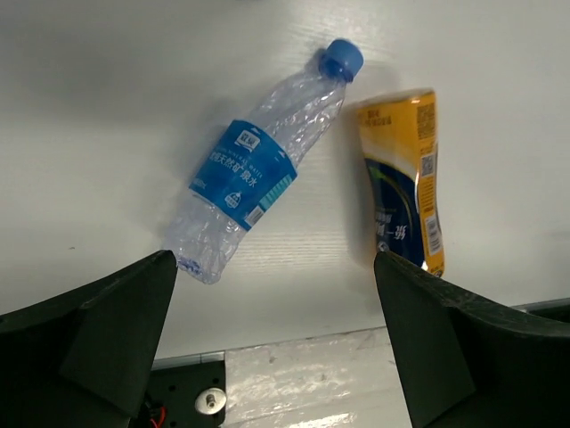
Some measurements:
[request] The point at (240, 293) — depth? Reply in plain English.
[reply] The camera is 0.324 meters from the point at (240, 293).
[request] The point at (76, 13) vs the point at (519, 174): is the first one nearer the camera? Yes or no?
[reply] yes
[request] Distance from camera to the point at (484, 135) minus distance to the point at (316, 138): what is it? Reply in plain English.
[reply] By about 0.085 meters.
[request] Tell me the distance from the viewpoint to the point at (177, 128). Reply in plain English.
[reply] I'd say 0.272 meters.
[request] Does the point at (59, 239) fall at a range of less than 0.55 meters from the camera? Yes or no?
[reply] yes
